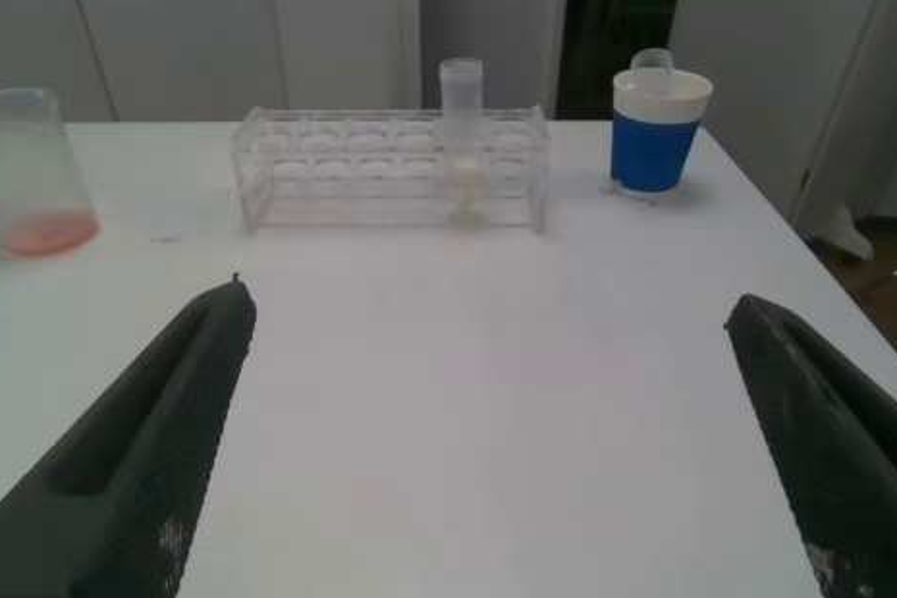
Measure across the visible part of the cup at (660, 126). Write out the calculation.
Physical span ≈ 6.7 cm
Edges: (614, 110), (692, 138)
Span in the image = √((692 − 614)² + (138 − 110)²) = 83 px
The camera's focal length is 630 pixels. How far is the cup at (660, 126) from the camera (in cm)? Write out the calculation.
Depth = focal length × physical span ÷ span in the image = 630 × 6.7 ÷ 83 = 50.9 cm
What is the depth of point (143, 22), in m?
1.29
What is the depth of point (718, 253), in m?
0.47
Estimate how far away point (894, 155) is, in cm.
171.8
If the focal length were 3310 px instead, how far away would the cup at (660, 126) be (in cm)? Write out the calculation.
Depth = focal length × physical span ÷ span in the image = 3310 × 6.7 ÷ 83 = 267.2 cm
